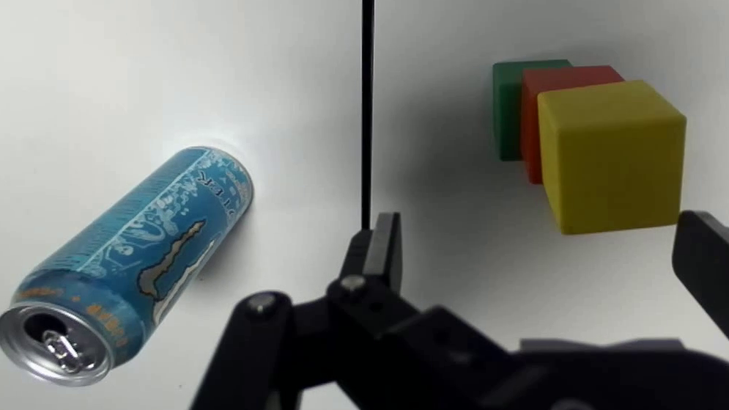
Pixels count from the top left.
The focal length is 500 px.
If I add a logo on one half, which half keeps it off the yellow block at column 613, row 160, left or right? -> left
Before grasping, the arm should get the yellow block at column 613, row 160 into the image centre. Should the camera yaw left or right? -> right
